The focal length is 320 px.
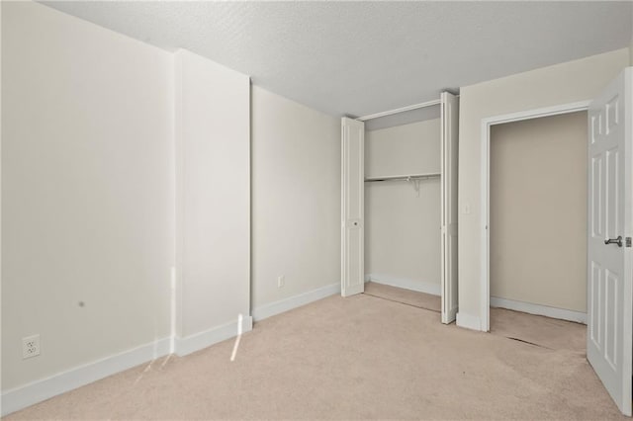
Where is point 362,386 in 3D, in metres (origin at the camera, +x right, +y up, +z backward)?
(0.30, -1.17, -2.10)

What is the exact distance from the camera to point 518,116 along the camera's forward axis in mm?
2891

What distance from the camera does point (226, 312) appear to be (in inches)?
113

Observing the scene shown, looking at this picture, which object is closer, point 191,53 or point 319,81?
point 191,53

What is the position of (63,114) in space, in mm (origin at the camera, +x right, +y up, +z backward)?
(-1638, 625, -2061)

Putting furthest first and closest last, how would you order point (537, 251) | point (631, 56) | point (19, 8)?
point (537, 251)
point (631, 56)
point (19, 8)

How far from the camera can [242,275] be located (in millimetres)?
3010

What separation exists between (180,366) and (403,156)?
3.79 m

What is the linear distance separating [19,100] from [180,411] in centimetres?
207

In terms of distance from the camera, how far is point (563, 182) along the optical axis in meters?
3.38

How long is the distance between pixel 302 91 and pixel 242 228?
1611mm

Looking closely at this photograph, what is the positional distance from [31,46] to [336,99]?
2.62 m

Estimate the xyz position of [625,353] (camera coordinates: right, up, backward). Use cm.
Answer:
(177, -82, -182)

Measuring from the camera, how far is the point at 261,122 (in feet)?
11.2

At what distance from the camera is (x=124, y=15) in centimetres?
207

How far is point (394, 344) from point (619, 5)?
2802 millimetres

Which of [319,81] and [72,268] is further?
[319,81]

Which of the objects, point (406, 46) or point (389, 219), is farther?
point (389, 219)

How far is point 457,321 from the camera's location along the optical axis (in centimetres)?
321

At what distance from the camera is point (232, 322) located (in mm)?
2910

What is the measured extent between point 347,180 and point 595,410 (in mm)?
3110

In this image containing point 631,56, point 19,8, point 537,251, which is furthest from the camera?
point 537,251

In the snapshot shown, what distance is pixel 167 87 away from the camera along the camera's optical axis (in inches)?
102
